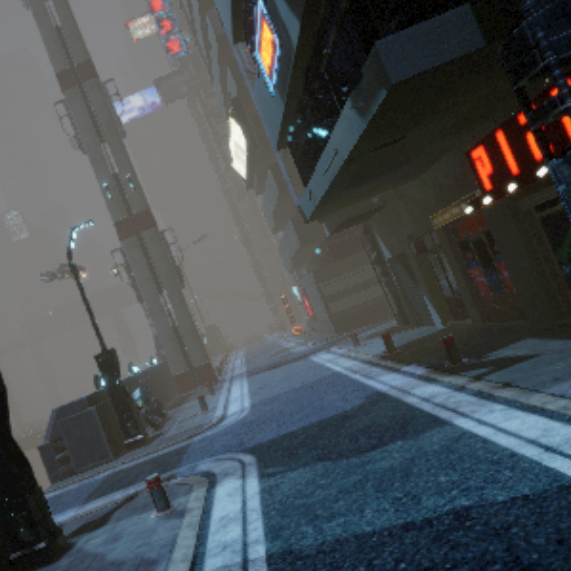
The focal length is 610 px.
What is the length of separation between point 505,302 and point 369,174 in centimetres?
437

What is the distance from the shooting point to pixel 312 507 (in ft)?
23.2

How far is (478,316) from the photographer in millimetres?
15779

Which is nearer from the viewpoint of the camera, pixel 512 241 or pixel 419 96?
pixel 419 96

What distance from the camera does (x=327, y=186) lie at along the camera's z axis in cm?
1176

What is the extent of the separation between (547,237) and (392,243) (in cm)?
826

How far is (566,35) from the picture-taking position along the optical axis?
5.93 meters

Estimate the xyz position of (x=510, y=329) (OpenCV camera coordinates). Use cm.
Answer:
(474, 98, 1403)

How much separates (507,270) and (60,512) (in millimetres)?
10497

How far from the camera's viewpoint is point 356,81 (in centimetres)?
911

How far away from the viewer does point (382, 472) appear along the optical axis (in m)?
7.44

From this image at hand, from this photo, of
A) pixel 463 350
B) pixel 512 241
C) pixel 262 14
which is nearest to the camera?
pixel 262 14

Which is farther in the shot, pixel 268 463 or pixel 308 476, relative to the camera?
pixel 268 463

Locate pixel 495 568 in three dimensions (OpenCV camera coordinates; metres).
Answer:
(1.44, 1.99, 4.48)

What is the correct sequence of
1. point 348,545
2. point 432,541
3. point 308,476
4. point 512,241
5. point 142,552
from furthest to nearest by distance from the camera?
1. point 512,241
2. point 308,476
3. point 142,552
4. point 348,545
5. point 432,541

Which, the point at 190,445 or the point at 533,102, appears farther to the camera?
the point at 190,445

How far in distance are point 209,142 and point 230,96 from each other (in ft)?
137

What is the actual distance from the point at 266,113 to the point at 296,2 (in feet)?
19.6

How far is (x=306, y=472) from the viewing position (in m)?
8.58

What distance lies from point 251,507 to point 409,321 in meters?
15.5

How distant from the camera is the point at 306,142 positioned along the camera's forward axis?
1376 centimetres

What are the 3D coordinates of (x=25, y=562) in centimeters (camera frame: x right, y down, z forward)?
(-379, 406, 833)

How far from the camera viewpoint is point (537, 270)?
12272 millimetres
